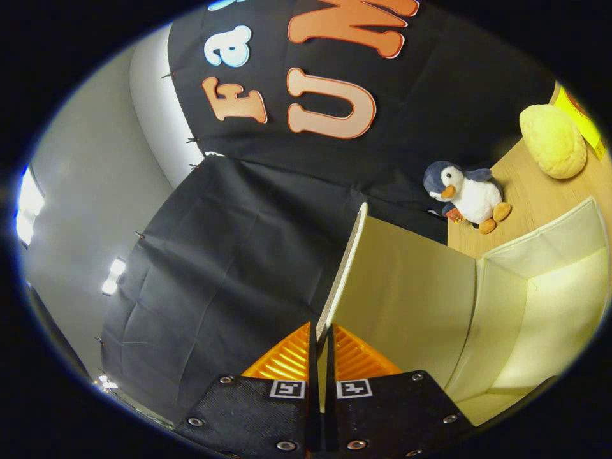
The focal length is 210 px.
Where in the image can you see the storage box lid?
(405, 287)

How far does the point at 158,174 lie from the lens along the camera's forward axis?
1.605 m

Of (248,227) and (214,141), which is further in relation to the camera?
(214,141)

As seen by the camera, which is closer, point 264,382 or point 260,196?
point 264,382

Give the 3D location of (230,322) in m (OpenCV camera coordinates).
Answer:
(-0.291, 0.395, 0.676)

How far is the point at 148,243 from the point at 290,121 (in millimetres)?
903

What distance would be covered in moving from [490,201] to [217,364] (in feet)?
3.403

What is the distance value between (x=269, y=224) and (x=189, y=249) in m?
0.389

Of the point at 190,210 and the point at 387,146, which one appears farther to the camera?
the point at 190,210

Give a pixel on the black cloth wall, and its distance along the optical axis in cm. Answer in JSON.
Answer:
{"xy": [240, 255], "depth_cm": 81.5}

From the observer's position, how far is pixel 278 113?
0.669 metres

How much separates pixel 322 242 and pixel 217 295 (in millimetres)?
490

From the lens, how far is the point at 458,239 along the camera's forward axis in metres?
0.511

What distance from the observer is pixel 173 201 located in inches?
37.12

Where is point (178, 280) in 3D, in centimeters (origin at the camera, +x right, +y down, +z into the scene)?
(-54.4, 23.7, 74.5)

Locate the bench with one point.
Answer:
(520, 191)

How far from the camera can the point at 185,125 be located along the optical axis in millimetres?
1023

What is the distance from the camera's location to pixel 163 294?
708mm

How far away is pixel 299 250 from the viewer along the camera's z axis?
83.3 centimetres

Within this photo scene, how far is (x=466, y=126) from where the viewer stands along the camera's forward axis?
0.393 metres
